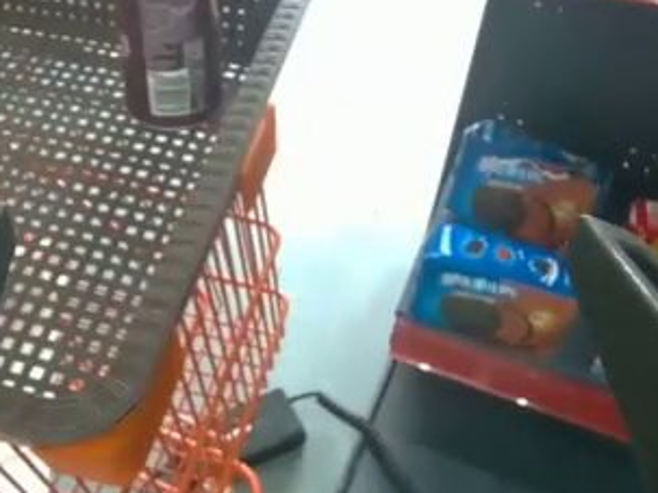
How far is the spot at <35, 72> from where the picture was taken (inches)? approx. 17.6 in
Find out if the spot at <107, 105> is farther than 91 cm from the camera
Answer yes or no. no
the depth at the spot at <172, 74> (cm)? approx. 38.6 cm
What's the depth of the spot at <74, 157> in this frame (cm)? approx. 40.1 cm
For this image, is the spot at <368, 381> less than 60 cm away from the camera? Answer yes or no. no
